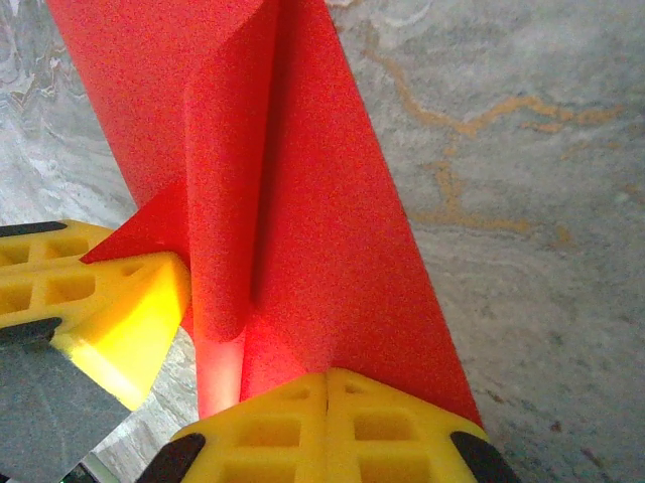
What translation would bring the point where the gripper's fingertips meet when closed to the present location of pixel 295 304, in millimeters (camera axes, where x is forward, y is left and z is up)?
(0, 8, 21)

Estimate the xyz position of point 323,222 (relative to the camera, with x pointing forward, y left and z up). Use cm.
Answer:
(8.0, 0.0, 0.4)

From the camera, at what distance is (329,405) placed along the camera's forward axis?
0.242 feet

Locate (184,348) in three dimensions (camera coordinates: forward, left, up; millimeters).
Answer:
(145, 51, -40)

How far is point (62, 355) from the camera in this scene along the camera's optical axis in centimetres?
8.6

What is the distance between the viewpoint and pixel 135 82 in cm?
11.3

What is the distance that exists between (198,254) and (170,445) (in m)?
0.042

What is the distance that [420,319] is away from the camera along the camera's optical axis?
0.072 metres

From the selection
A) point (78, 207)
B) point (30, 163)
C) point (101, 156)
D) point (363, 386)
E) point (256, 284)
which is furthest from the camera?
point (30, 163)

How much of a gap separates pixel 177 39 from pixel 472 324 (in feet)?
0.301

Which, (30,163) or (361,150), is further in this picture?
(30,163)

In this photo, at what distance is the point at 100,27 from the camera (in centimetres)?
11.7

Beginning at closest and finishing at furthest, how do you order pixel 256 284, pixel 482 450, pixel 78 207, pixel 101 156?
pixel 482 450 → pixel 256 284 → pixel 101 156 → pixel 78 207

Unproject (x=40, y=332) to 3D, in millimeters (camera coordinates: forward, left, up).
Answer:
(83, 60, -19)

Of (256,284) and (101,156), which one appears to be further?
(101,156)

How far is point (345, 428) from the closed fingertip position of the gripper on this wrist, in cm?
2.8

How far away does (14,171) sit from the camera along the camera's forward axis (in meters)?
0.235

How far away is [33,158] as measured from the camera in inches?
7.98

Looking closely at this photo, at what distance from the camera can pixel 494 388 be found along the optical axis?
67 mm

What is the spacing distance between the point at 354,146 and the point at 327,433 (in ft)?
0.161

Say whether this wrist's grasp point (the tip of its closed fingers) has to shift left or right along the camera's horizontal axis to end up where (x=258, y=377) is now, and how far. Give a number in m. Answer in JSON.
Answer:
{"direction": "left", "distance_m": 0.020}

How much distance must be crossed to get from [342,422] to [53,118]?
176 mm

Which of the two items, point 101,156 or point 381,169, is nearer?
point 381,169

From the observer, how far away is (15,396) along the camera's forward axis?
0.086 m

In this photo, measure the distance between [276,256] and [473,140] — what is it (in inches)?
2.02

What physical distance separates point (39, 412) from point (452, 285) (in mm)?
97

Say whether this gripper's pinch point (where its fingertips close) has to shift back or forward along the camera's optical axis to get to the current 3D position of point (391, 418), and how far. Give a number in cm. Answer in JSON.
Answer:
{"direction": "back", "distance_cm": 2.2}
